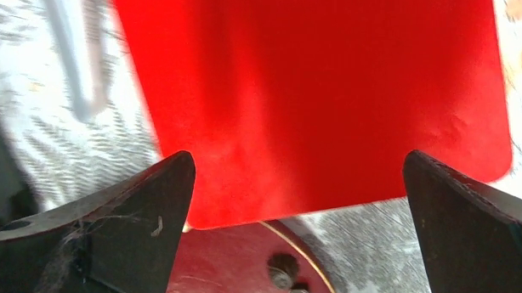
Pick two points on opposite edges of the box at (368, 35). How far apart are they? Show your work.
Physical span ≈ 19.4 cm
Opposite edges: (136, 67), (495, 19)
Apparent span = √((495 − 136)² + (67 − 19)²) = 362 px
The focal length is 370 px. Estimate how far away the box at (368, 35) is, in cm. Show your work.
Depth = focal length × physical span ÷ apparent span = 370 × 19.4 ÷ 362 = 19.8 cm
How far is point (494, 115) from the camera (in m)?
0.192
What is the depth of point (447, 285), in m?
0.106
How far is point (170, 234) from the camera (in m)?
0.122
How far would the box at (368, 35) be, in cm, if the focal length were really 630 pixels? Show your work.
Depth = focal length × physical span ÷ apparent span = 630 × 19.4 ÷ 362 = 33.8 cm
